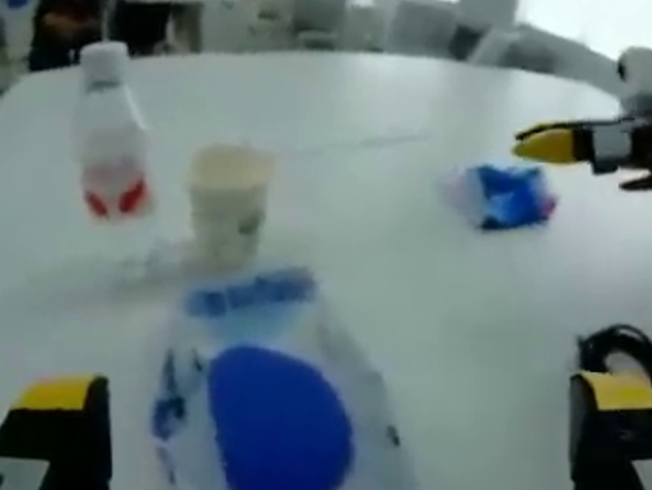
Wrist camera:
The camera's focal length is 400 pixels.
Quick one: depth of the crumpled blue packet @ (505, 195)?
=> 17.5 inches or so.
Of the white table @ (471, 335) and the red label @ (129, 201), which has the smaller depth?
=> The red label is closest.
How wide do my fingers need to spread to hold the paper cup @ (228, 201)?
=> Maybe 2.2 inches.
Report the depth value at the paper cup @ (228, 201).
=> About 10.5 inches from the camera.
